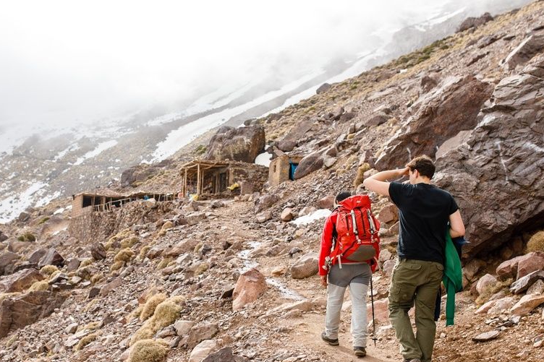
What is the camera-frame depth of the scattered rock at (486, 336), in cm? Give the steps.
Edge pixels: (472, 340), (500, 333)
Physical span parallel to the image plane ~ 36.4 cm
Span in the image = sqrt((500 - 472)**2 + (340 - 333)**2) = 29 px
Focal length ~ 470 px
Distance from the camera = focal length * physical span / span in the image = 470 * 36.4 / 29 = 589.9 cm
